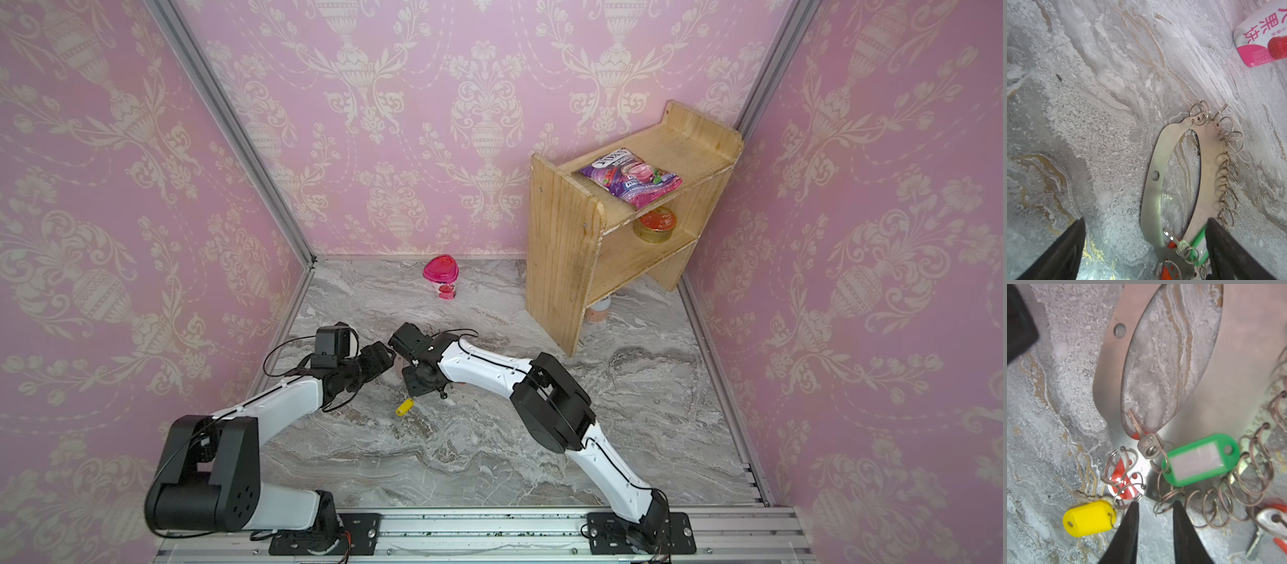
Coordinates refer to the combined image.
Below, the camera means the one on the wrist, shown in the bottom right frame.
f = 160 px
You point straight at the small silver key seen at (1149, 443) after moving 0 inches left and 1 inch up.
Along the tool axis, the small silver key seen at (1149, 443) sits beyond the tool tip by 1 inch.
